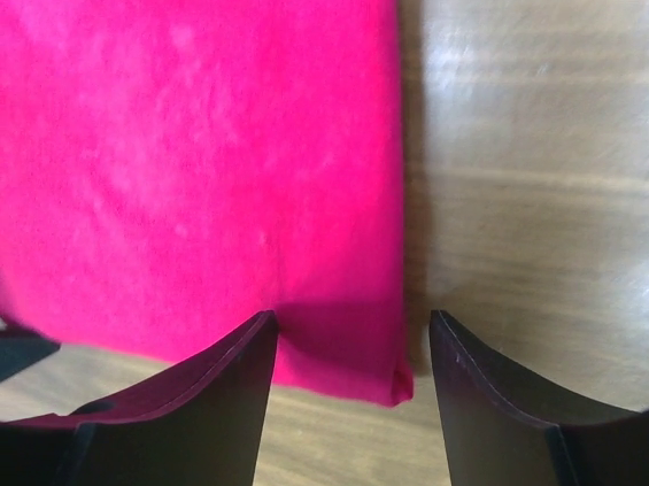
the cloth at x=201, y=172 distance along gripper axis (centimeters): 3.7
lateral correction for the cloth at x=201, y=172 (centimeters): left 4.9
